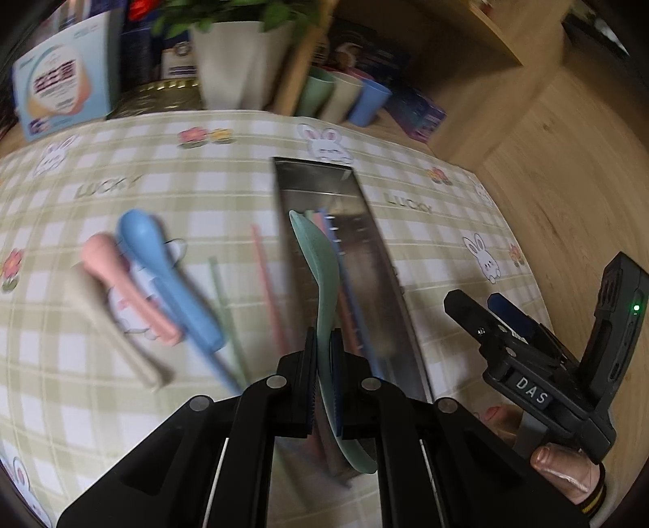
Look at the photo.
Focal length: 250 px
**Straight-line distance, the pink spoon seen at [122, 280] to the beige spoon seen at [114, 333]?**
Somewhere around 4 cm.

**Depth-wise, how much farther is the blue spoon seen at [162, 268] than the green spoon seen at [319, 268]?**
Around 3 cm deeper.

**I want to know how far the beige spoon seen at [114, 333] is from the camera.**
The depth is 14 cm.

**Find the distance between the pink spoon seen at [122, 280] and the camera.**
Around 15 cm.

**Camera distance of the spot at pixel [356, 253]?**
It's 26 cm away.

